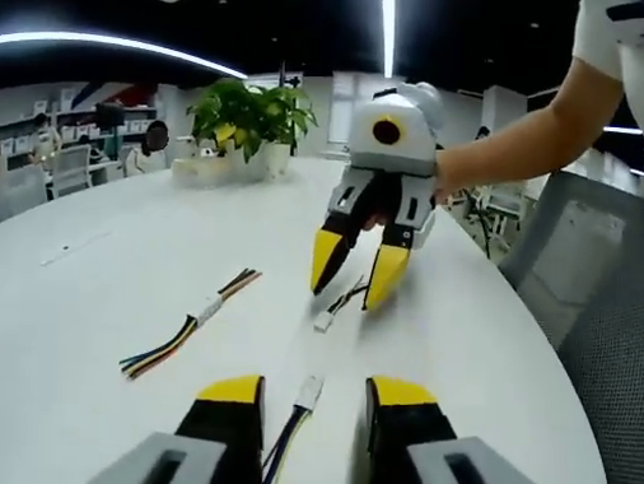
Q1. The potted plant seen at (243,124) and point (224,122): distance? (in mm)
A1. around 51 millimeters

Q2. Find the depth of the potted plant seen at (243,124). (in mm)
A2. around 640 millimeters

Q3. depth from camera for point (224,122)
(in mm)
A3. around 622 millimeters

